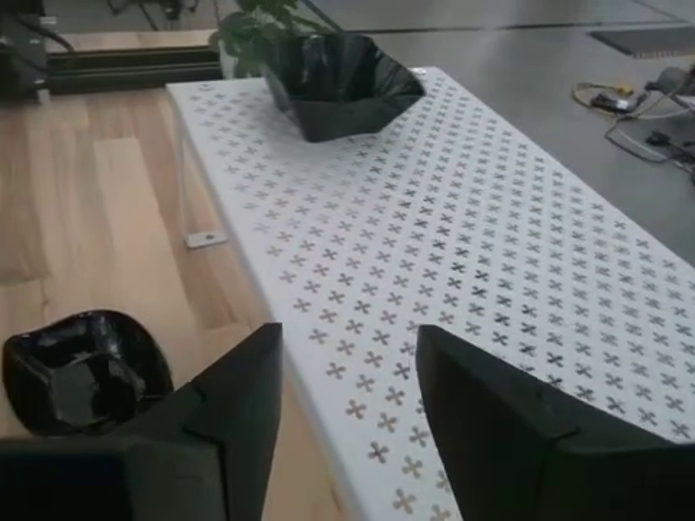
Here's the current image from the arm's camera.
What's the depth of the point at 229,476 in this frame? 6.1 cm
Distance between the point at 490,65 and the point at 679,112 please 112.1 cm
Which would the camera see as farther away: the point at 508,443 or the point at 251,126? The point at 251,126
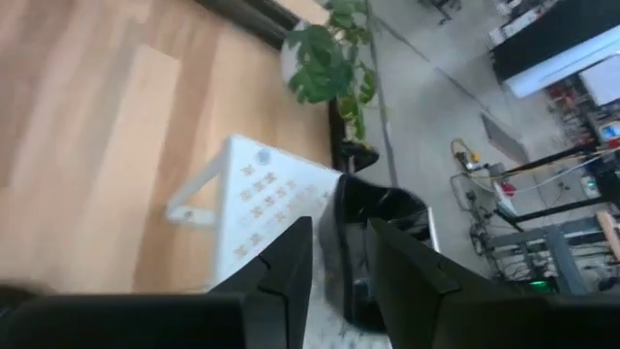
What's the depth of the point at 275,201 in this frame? 19.6 cm
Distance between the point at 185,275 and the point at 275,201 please 14.1 cm
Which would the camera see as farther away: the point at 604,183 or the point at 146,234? The point at 604,183
